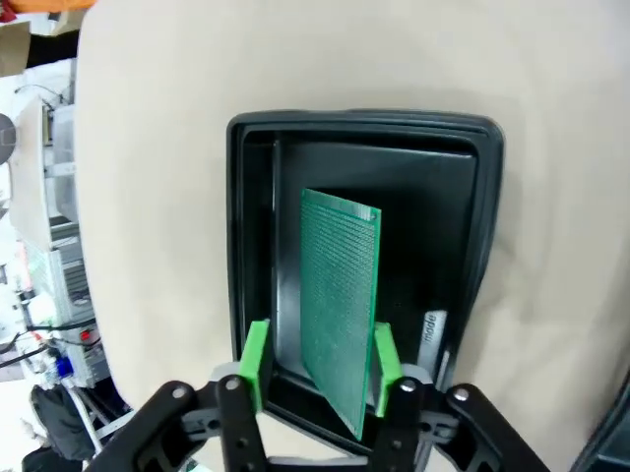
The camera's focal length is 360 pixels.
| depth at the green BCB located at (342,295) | 6.6 inches |
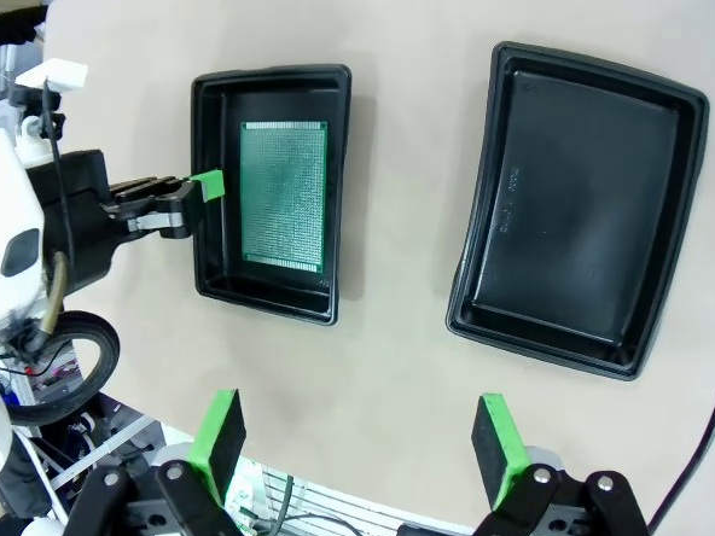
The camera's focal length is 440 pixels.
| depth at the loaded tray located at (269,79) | 11.6 inches |
